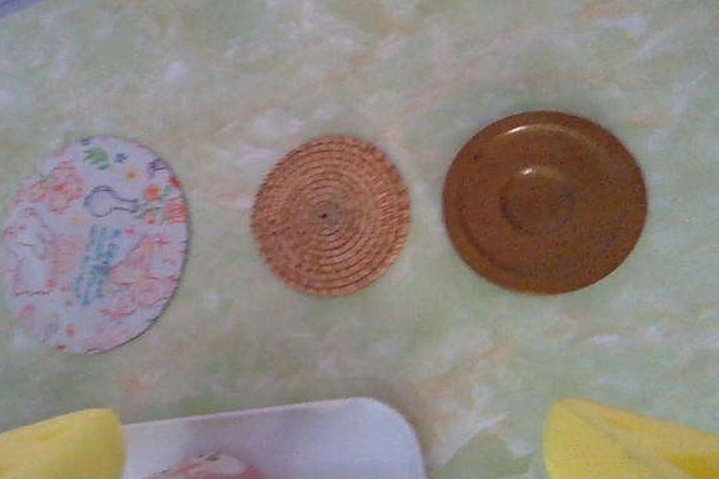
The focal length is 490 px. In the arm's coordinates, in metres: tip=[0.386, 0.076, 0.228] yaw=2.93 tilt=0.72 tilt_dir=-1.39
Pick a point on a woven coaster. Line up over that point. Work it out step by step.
Woven coaster: pixel (331, 215)
Where the gripper would land: (446, 369)
Error right in the image ≈ -0.067 m
Error up in the image ≈ 0.100 m
Image right, in the arm's axes = (cos(yaw), sin(yaw)) = (cos(2.93), sin(2.93)) = (-0.978, 0.210)
Image up, in the arm's axes = (-sin(yaw), cos(yaw)) = (-0.210, -0.978)
Move = error right × image right + error up × image up = -0.067 × (-0.978, 0.210) + 0.100 × (-0.210, -0.978) = (0.045, -0.112) m
Target = tip + move = (0.386, 0.076) + (0.045, -0.112) = (0.431, -0.036) m
Length of the move = √(0.045² + (-0.112)²) = 0.121 m
Lined up already (within 0.02 m)? 0.121 ≥ 0.02, so no
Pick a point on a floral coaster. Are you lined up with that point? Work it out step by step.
Floral coaster: pixel (94, 243)
Where the gripper would land: (446, 369)
Error right in the image ≈ -0.261 m
Error up in the image ≈ 0.097 m
Image right, in the arm's axes = (cos(yaw), sin(yaw)) = (cos(2.93), sin(2.93)) = (-0.978, 0.210)
Image up, in the arm's axes = (-sin(yaw), cos(yaw)) = (-0.210, -0.978)
Move = error right × image right + error up × image up = -0.261 × (-0.978, 0.210) + 0.097 × (-0.210, -0.978) = (0.235, -0.150) m
Target = tip + move = (0.386, 0.076) + (0.235, -0.150) = (0.621, -0.074) m
Length of the move = √(0.235² + (-0.150)²) = 0.279 m
Lined up (within 0.02 m)? 0.279 ≥ 0.02, so no
